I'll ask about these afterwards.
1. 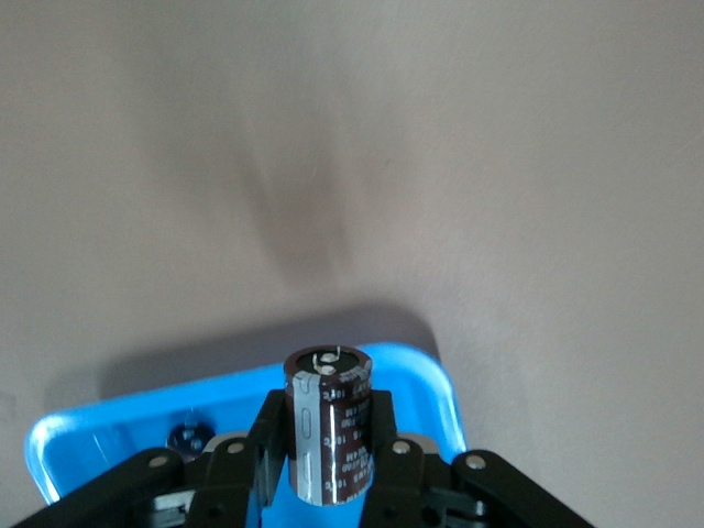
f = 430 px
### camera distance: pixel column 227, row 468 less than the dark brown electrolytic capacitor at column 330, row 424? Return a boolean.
True

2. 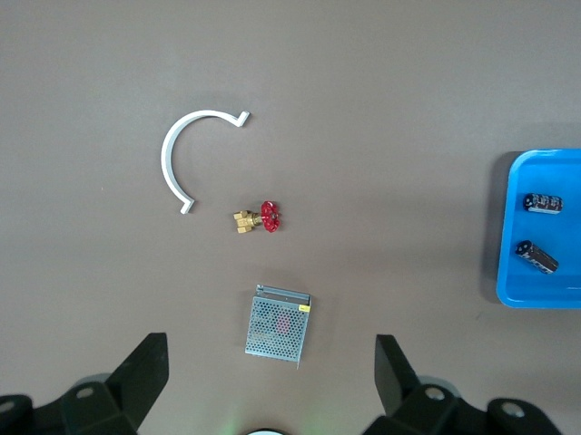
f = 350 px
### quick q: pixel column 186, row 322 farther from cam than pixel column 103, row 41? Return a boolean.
True

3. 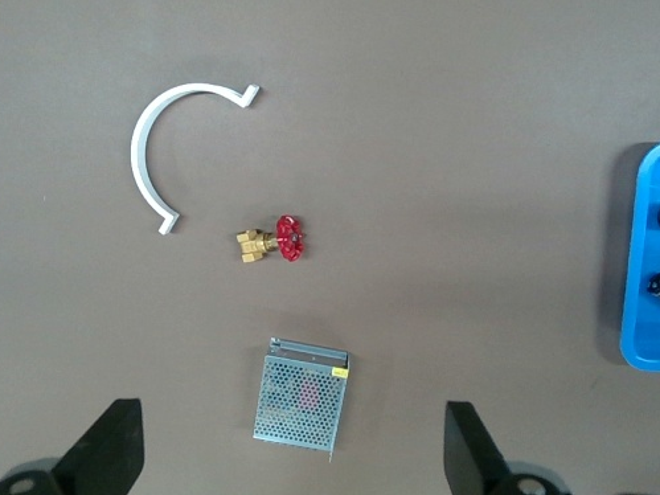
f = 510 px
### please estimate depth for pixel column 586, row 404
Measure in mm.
Its depth is about 640mm.

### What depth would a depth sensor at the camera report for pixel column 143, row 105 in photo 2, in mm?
Its depth is about 582mm.

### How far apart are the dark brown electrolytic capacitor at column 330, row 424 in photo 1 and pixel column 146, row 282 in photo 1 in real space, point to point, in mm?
Looks like 173mm.

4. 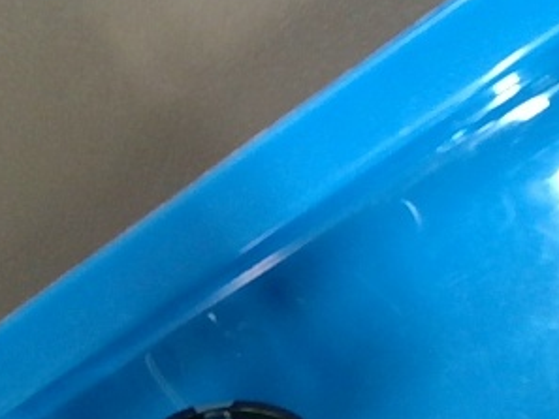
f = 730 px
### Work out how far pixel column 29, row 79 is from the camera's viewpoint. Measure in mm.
It's 151mm away.

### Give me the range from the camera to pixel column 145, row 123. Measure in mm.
It's 150mm away.

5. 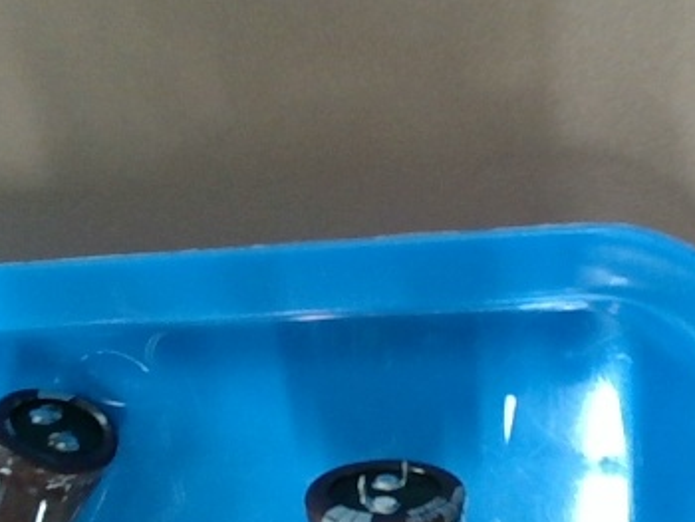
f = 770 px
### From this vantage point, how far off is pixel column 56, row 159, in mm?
Depth: 189mm.

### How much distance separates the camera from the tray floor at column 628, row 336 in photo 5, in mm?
165mm or so.

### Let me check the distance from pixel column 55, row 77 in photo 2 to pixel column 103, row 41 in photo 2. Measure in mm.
Just about 102mm.

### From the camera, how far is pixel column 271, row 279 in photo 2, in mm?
Pixel column 271, row 279 in photo 2 sits about 632mm away.

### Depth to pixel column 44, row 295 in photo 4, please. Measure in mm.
I'd estimate 122mm.

